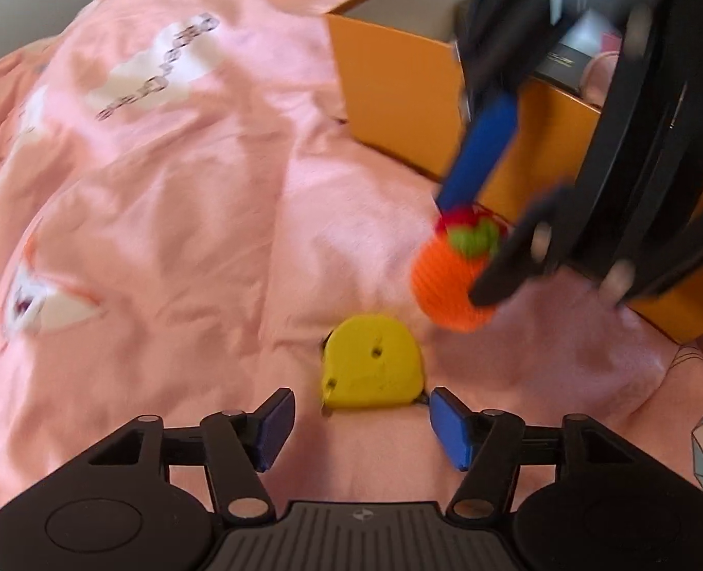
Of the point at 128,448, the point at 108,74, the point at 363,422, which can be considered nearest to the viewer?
the point at 128,448

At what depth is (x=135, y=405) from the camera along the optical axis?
164 millimetres

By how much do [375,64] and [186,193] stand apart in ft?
0.509

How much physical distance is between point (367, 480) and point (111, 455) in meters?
0.120

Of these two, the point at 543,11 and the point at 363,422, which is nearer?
the point at 543,11

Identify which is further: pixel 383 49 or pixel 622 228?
pixel 383 49

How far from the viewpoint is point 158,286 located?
21.5 centimetres

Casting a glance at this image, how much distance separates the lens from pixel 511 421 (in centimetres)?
9.4

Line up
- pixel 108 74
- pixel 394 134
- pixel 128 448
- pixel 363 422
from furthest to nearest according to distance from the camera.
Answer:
pixel 108 74, pixel 394 134, pixel 363 422, pixel 128 448

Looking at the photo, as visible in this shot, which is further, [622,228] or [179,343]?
[179,343]

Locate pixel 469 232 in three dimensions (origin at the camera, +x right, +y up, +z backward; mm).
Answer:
(46, 21, -146)

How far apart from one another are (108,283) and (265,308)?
10.6 cm

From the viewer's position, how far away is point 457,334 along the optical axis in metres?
0.207

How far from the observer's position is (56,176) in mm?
290

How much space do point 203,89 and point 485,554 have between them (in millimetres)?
411

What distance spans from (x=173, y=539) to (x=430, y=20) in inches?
14.26

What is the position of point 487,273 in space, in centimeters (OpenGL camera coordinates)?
(4.8, 0.4, -13.1)

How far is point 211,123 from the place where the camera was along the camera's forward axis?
29.8 cm

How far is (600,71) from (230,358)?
1.156 feet

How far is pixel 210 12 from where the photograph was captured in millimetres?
326

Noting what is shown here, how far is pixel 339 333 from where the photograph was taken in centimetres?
20.8

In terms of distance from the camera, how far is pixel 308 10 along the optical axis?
13.46 inches

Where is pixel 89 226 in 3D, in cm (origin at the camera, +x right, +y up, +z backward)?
(-19.3, 4.6, -23.4)
